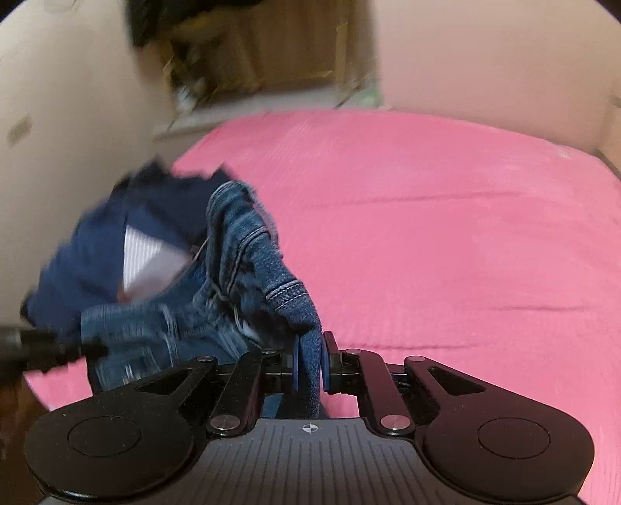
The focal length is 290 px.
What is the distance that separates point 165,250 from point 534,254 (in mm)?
712

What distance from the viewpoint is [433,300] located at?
425mm

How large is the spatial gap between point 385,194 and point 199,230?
0.410 m

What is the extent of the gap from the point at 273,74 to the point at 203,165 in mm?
880

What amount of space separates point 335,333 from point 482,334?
223mm

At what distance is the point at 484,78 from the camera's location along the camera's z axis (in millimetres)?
764

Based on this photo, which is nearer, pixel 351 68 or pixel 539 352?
pixel 539 352

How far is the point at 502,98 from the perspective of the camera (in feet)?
2.582

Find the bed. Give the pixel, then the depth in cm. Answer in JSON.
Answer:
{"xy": [446, 241], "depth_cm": 50.3}

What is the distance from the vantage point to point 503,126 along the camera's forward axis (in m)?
0.876

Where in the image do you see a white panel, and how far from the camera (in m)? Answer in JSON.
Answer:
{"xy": [142, 253], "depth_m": 0.473}

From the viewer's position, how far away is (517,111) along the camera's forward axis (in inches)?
31.14

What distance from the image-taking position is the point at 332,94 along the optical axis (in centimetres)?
132.1

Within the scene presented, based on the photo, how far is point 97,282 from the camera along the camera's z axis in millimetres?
454

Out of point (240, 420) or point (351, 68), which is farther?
point (351, 68)

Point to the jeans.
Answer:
[248,280]

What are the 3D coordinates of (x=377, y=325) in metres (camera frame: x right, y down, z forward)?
(0.102, 0.071, 0.414)

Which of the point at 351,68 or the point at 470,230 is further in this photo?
the point at 351,68

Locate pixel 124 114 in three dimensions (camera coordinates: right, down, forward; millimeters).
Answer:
(-1206, -1071, 1410)

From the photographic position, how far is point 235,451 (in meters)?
0.050
